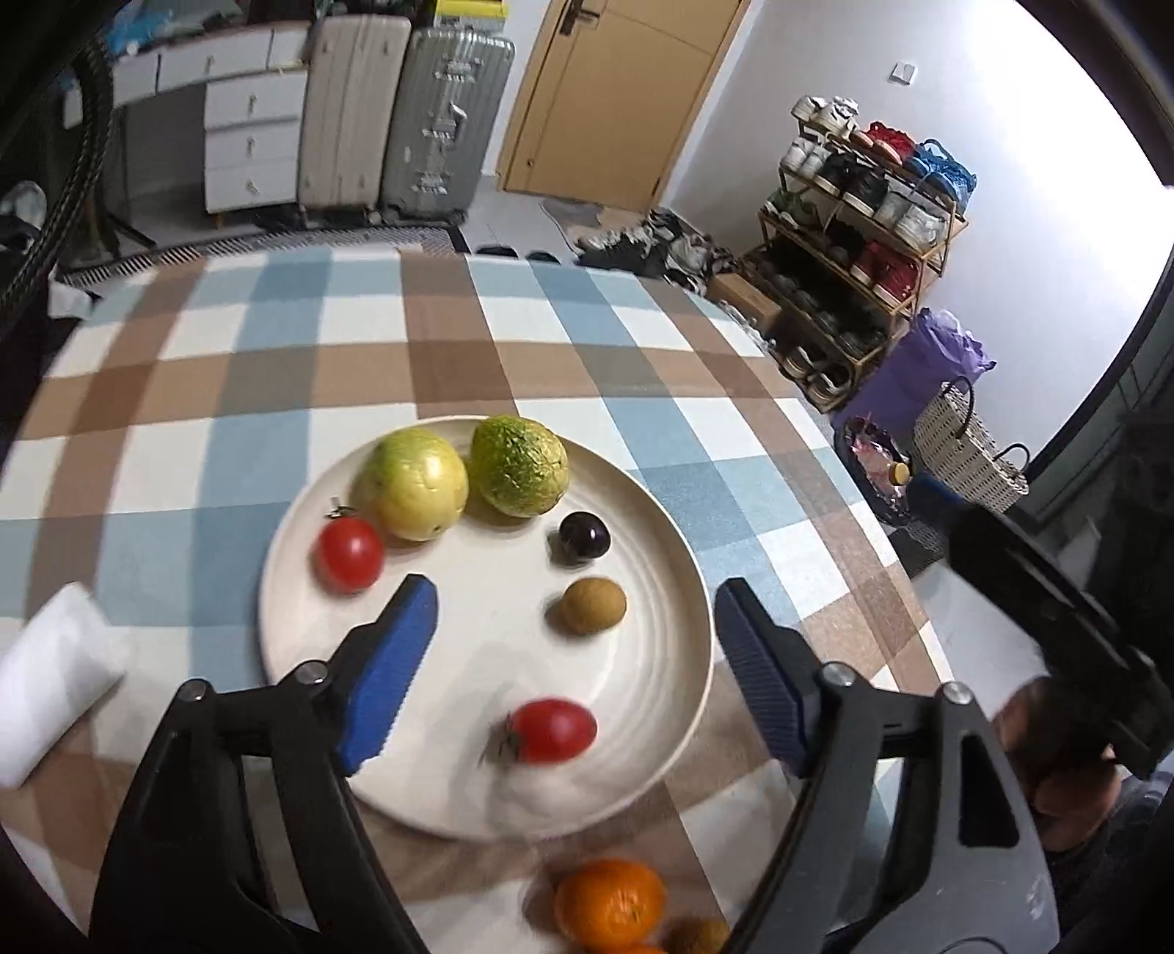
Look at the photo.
Operator: Which has the larger depth value, the dark purple fruit or the white plate?
Robot: Looks like the dark purple fruit.
Operator: What's the as-the-crow-flies distance from the white plate located at (495, 654) to the dark purple fruit located at (585, 538) in cm?
Robot: Somewhere around 8 centimeters.
